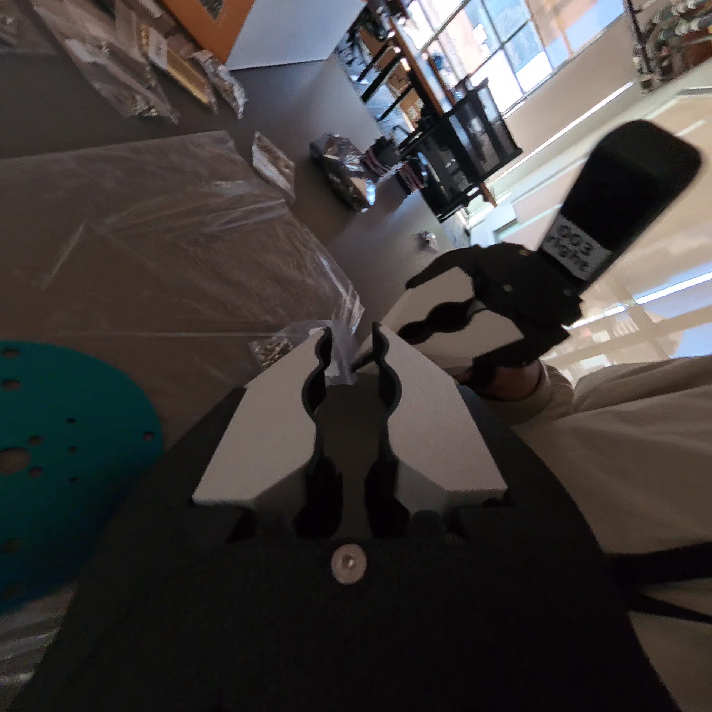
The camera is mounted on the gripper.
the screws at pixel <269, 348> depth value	7 inches.
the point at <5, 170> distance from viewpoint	5 inches.
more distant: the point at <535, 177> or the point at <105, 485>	The point at <535, 177>.
